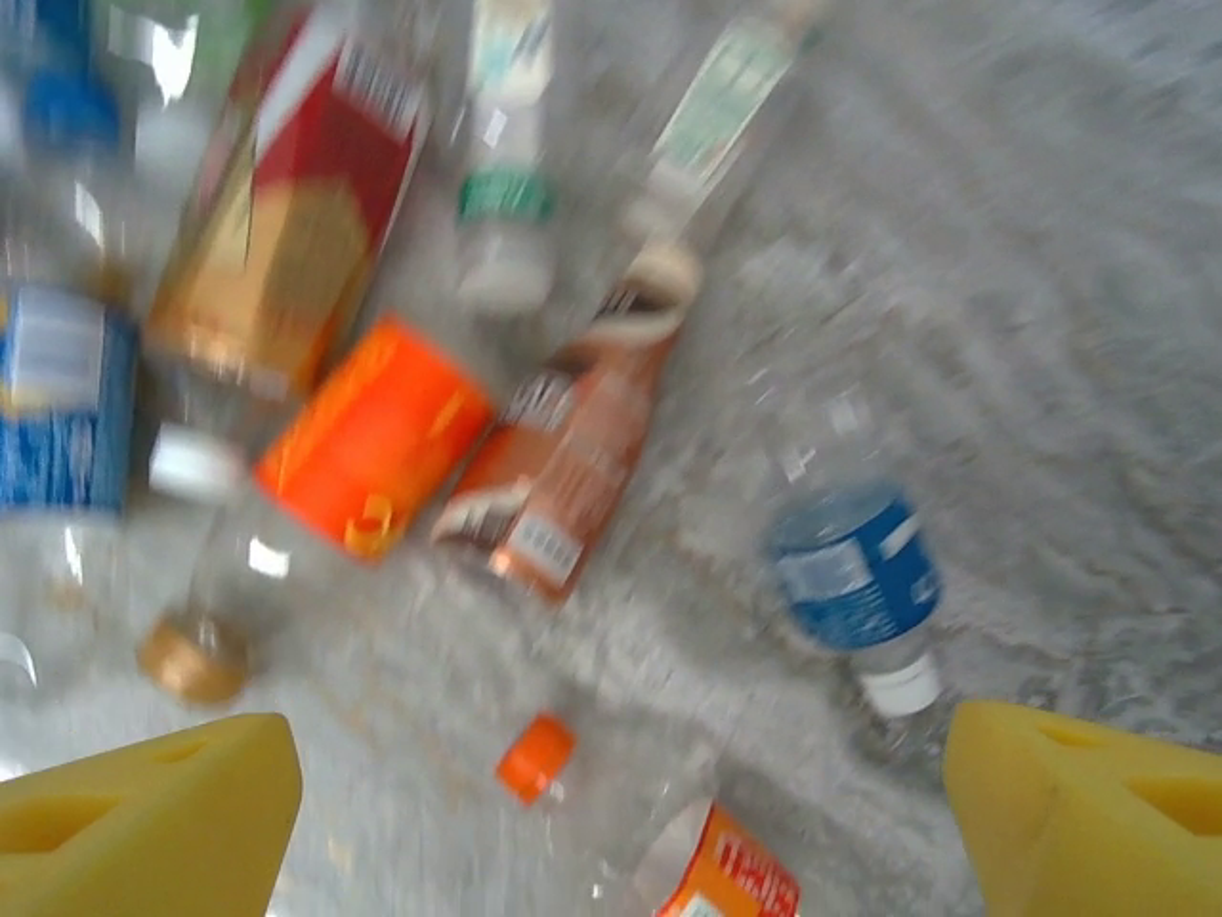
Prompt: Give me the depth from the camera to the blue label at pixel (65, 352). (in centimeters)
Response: 25.9 centimeters.

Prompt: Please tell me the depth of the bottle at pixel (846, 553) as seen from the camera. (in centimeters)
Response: 27.5 centimeters.

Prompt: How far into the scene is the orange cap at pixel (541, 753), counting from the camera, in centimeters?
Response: 27.2 centimeters.

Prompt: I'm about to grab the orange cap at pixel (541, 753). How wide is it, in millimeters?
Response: 19 millimeters.

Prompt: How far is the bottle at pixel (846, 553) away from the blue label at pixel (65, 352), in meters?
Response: 0.288 meters.

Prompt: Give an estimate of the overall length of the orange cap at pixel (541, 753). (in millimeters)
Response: 30 millimeters.

